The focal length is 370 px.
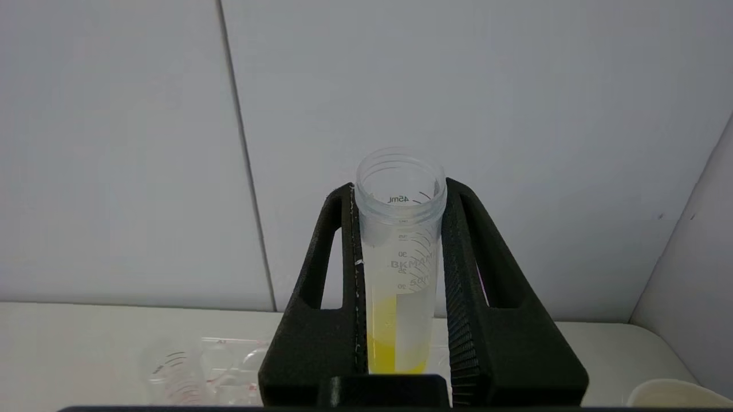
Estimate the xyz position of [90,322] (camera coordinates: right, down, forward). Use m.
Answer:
(-0.297, 0.119, 0.394)

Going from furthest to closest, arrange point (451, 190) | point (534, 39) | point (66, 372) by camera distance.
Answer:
point (66, 372) > point (534, 39) > point (451, 190)

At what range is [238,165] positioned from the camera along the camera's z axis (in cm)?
33.0

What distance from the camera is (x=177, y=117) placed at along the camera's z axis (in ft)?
1.015

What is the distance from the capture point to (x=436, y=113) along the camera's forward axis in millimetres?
302

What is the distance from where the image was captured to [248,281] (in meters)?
0.401

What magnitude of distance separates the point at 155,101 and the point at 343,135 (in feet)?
0.510

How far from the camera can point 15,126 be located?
317 millimetres

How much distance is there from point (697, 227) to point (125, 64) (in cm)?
50.2

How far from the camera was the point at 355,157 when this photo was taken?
323 mm

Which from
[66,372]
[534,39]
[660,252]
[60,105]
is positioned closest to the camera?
[534,39]

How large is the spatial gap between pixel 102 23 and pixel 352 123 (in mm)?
199

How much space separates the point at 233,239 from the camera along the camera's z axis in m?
0.372

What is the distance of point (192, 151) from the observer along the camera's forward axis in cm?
32.5

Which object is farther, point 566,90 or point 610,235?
point 610,235

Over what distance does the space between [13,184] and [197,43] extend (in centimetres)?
23.8

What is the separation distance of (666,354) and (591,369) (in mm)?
80

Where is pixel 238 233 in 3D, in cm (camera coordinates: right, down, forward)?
(-12.9, 2.2, 36.8)

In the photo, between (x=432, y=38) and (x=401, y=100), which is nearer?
(x=432, y=38)

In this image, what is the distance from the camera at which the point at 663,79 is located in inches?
11.20

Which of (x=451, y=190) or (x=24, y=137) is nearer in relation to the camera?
(x=451, y=190)

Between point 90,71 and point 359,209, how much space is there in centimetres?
27.8

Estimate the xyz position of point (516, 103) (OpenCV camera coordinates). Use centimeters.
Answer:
(11.7, -8.6, 29.6)
